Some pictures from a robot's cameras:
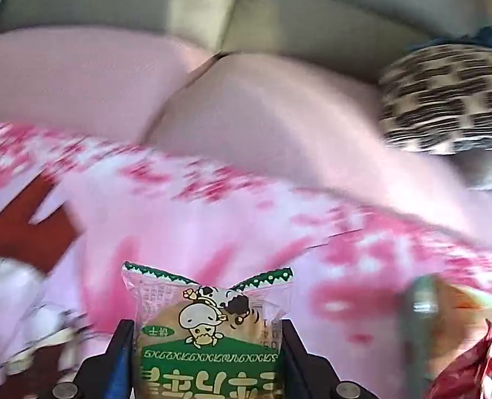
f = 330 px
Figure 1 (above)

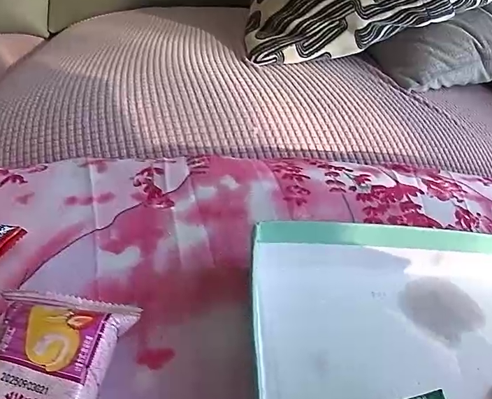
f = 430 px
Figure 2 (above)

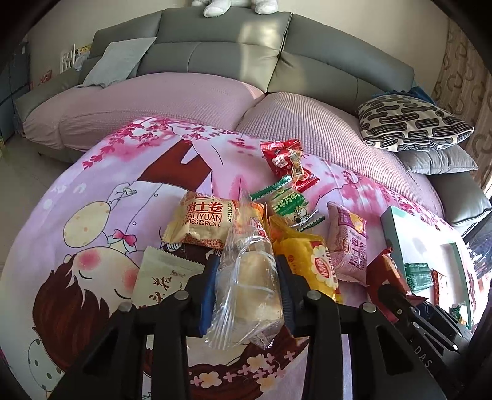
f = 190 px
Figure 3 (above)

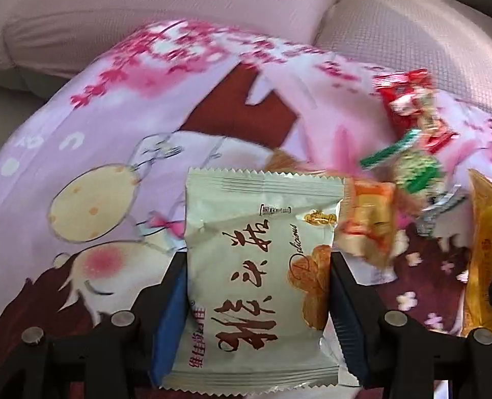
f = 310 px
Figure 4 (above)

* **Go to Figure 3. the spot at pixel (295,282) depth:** 3.4 in
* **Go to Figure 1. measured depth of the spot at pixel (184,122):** 17.4 in
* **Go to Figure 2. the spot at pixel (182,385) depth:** 6.7 in
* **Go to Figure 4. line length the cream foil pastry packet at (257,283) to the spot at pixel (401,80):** 8.9 in
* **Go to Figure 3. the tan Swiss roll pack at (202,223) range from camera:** 6.0 in
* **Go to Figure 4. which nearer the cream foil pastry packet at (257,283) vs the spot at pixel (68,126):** the cream foil pastry packet at (257,283)
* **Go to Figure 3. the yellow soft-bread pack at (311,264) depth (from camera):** 5.3 in
